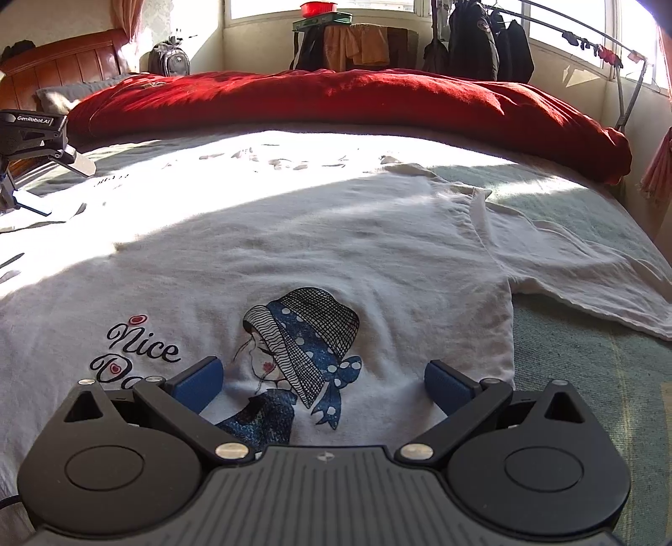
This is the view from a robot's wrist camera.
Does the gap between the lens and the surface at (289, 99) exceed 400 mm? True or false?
true
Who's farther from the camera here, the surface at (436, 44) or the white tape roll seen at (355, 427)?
not in frame
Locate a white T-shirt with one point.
(336, 234)
